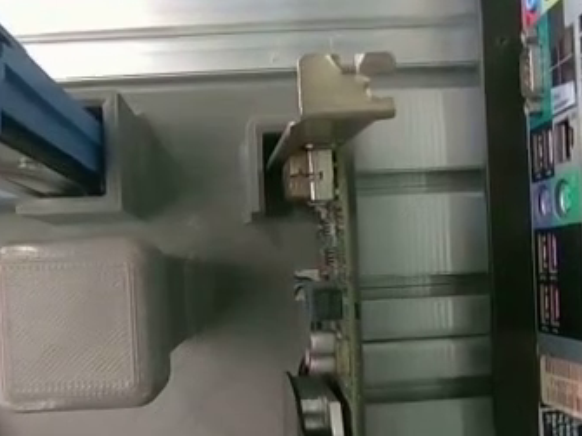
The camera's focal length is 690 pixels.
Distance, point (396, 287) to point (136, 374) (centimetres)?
16 centimetres

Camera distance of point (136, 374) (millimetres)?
111 millimetres

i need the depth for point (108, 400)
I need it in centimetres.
11 centimetres

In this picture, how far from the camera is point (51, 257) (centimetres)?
11 centimetres

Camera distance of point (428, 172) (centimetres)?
26 centimetres

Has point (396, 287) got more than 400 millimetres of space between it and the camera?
no

